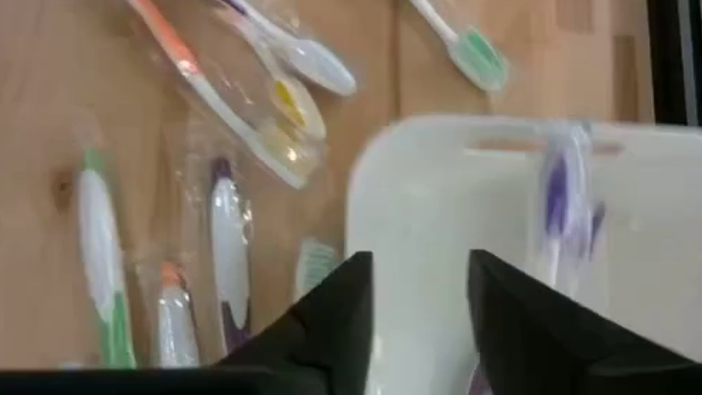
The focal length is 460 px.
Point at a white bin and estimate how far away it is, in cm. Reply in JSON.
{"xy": [680, 293], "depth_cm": 17.9}
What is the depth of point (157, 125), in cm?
19.1
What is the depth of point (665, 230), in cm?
17.9
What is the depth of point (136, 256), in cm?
18.2
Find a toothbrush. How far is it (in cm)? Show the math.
Location: (101, 249)
Edge pixels: (84, 263), (121, 256)
Apparent size = √((121 − 84)² + (263 − 256)²) = 38 px
Actual size ≈ 1.4 cm
Distance = focal length × actual size ÷ apparent size = 460 × 1.4 ÷ 38 = 16.9 cm
